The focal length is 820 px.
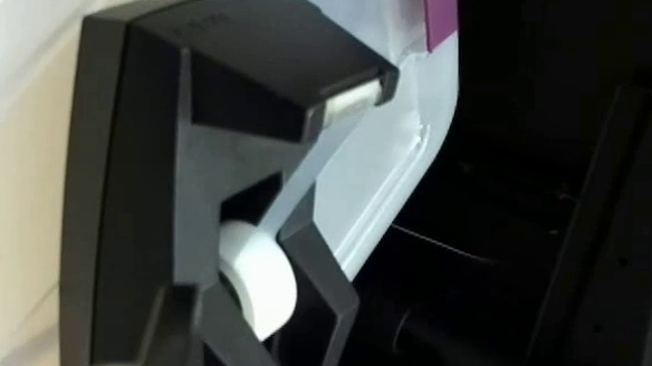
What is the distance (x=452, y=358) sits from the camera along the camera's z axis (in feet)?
2.659

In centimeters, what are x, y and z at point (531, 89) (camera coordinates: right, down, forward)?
(17.6, -7.9, 72.2)

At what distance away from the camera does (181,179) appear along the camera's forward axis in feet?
0.638

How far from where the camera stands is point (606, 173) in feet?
2.297

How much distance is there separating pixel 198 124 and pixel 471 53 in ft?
1.913

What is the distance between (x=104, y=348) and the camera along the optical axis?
22.4 cm

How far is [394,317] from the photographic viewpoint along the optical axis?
0.834m

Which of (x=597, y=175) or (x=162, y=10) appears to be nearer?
(x=162, y=10)

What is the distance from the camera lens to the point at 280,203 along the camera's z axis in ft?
0.746

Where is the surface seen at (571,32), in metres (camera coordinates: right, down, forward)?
(0.198, -0.121, 0.686)

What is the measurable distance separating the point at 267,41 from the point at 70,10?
4.8 cm

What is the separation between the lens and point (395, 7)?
0.363 metres

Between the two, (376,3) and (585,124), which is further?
(585,124)

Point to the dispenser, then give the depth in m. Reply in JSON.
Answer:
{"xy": [253, 49], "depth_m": 0.192}

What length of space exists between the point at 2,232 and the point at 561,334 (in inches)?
25.75

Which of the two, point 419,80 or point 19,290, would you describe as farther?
point 419,80

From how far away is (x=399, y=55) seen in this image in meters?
0.385

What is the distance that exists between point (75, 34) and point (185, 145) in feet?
0.135
